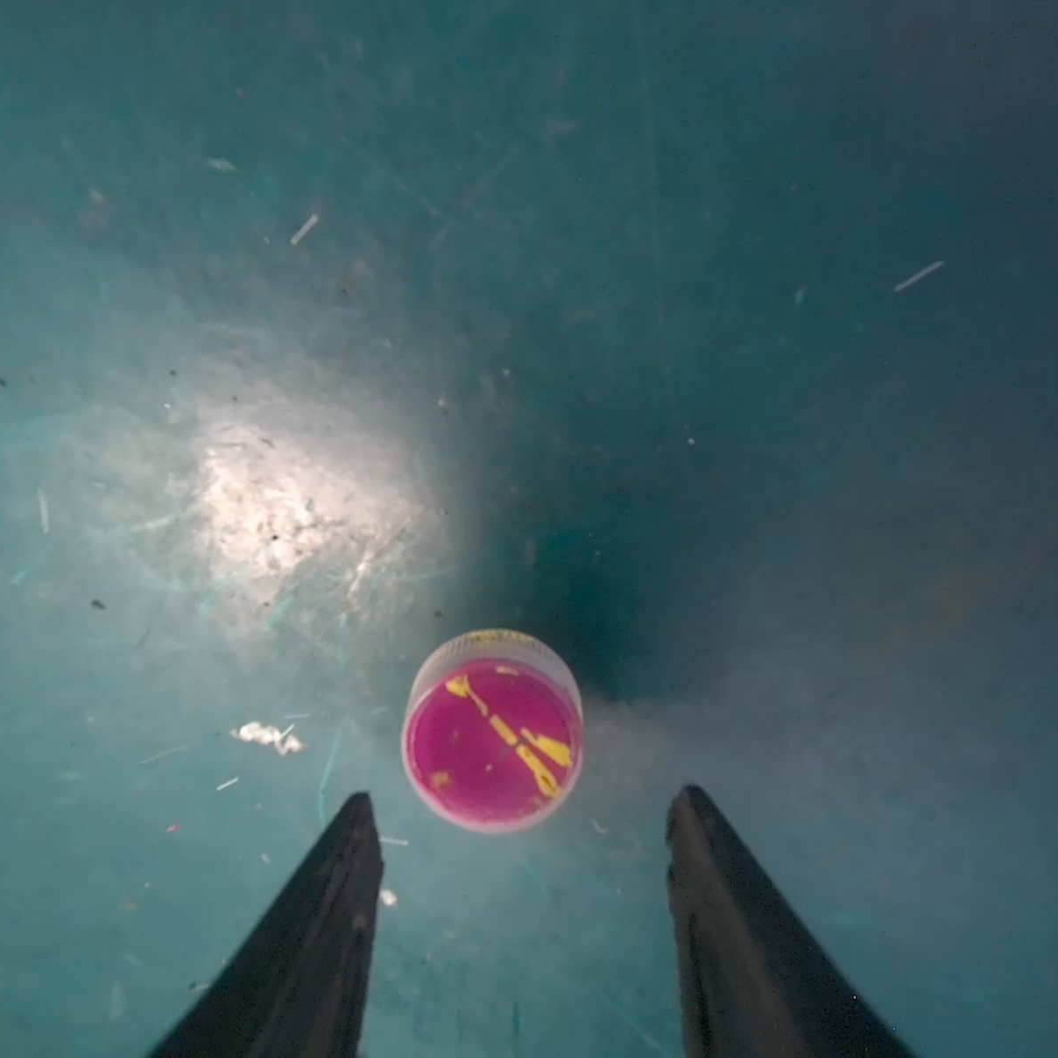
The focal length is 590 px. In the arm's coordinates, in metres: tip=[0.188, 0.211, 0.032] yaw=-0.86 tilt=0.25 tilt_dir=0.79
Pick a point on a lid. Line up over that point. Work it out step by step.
Lid: pixel (496, 725)
Where the gripper would land: (517, 834)
Error right in the picture ~ -0.004 m
Error up in the picture ~ 0.019 m
Picture right, in the arm's axes = (cos(yaw), sin(yaw)) = (cos(-0.86), sin(-0.86)) = (0.652, -0.758)
Picture up, in the arm's axes = (-sin(yaw), cos(yaw)) = (0.758, 0.652)
Move = error right * picture right + error up * picture up = -0.004 * (0.652, -0.758) + 0.019 * (0.758, 0.652) = (0.012, 0.015) m
Goal = tip + move = (0.188, 0.211) + (0.012, 0.015) = (0.200, 0.226) m
Distance to move = sqrt(0.012**2 + 0.015**2) = 0.019 m
Lined up before the move (within 0.02 m)? 0.019 < 0.02, so yes
